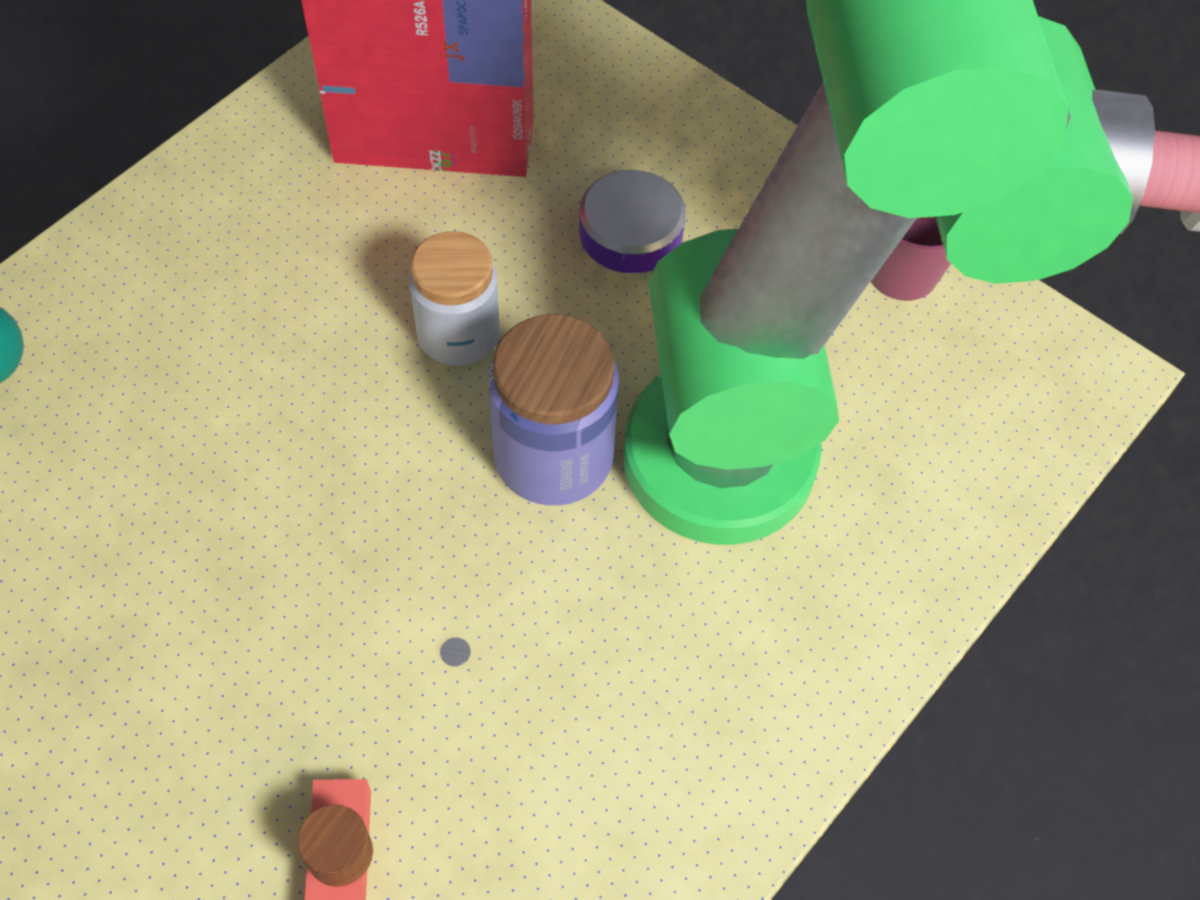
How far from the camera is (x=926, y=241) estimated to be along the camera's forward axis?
1.19 m

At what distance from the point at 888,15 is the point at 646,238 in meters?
0.47

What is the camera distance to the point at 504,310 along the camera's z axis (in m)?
1.16

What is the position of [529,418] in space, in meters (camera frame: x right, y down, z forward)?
(-0.047, -0.021, 0.976)

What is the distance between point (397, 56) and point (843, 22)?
48.7 cm

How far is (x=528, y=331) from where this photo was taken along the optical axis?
1.00m

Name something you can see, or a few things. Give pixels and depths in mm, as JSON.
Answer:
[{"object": "can", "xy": [631, 220], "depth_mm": 1166}, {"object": "coin", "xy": [455, 652], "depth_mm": 1017}]

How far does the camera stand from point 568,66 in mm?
1293

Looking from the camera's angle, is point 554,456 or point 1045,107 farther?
point 554,456

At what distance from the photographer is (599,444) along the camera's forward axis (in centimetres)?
102.1

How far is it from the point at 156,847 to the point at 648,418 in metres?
0.44

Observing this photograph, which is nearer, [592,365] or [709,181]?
[592,365]

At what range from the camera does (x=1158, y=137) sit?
2.888 feet

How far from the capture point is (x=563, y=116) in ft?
4.15

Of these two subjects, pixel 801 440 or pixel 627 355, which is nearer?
pixel 801 440

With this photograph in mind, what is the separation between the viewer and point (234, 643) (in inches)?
40.07

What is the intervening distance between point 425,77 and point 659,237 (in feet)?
0.72

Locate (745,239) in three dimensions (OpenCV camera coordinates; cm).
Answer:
(8.5, -12.4, 86.3)
